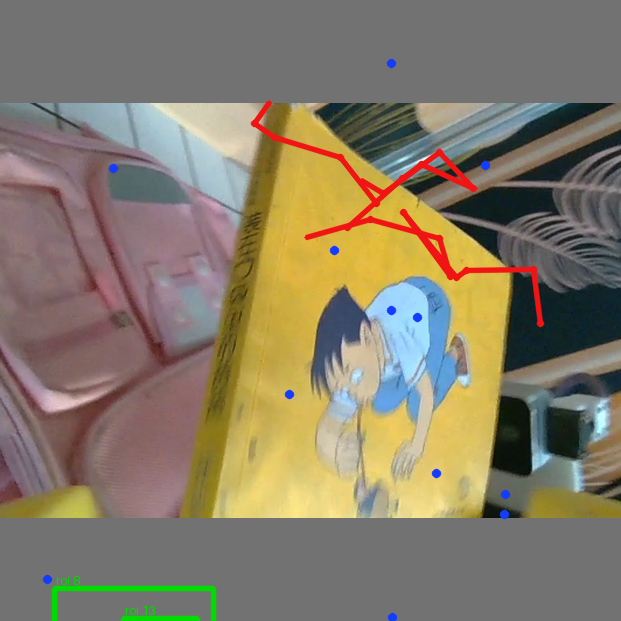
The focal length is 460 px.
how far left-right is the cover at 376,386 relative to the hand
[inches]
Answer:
Right: 0.9 in.
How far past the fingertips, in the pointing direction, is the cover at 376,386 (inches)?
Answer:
2.6 in.
